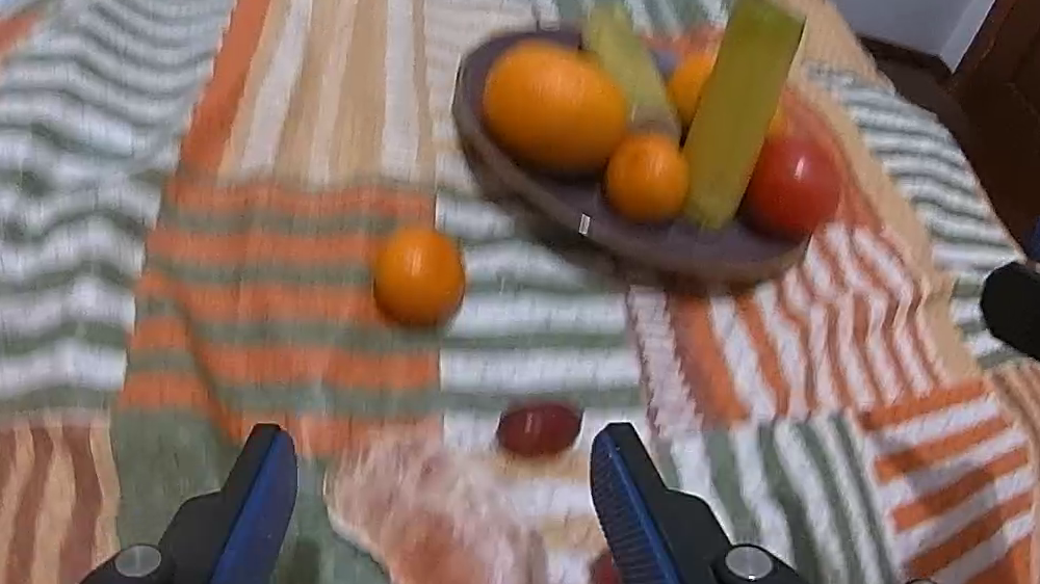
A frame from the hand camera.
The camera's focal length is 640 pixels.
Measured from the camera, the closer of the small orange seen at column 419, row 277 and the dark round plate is the small orange.
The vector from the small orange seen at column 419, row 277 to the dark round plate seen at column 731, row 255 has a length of 14.5 centimetres.
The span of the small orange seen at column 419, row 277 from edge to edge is 3.3 centimetres.
